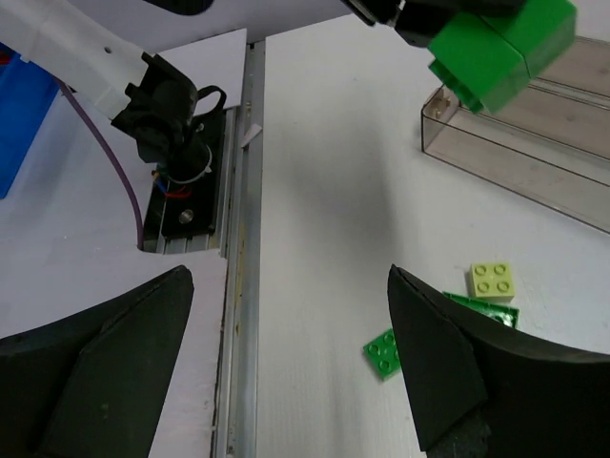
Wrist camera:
Is the small green brick at pixel 382,352 left or right of the gripper, and by how much?

7.3 centimeters to the right

In the direction the gripper is pointing, how far off is the small green brick at pixel 382,352?

4.3 centimeters

